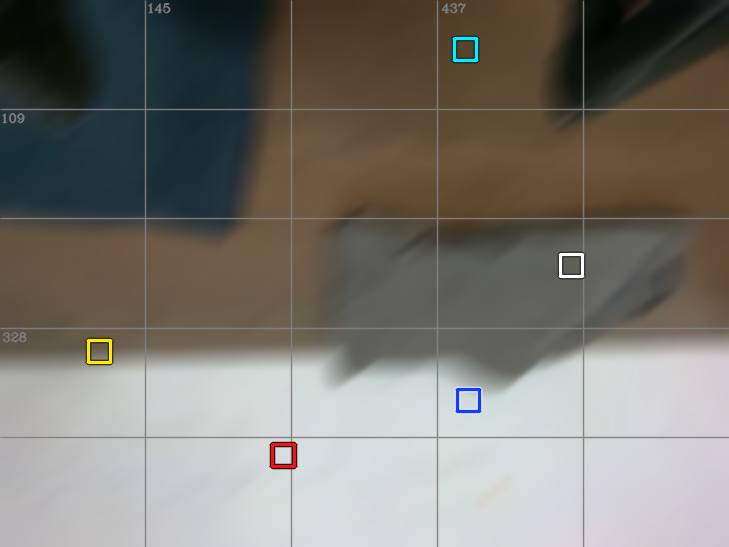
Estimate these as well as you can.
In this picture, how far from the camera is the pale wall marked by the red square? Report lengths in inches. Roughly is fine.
21in.

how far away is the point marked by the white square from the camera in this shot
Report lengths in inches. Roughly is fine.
17in.

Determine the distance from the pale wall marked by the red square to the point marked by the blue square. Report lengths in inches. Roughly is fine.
9in.

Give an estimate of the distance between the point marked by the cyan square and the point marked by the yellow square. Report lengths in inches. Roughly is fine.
20in.

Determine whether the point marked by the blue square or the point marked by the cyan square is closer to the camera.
The point marked by the cyan square.

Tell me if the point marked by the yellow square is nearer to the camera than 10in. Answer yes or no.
No.

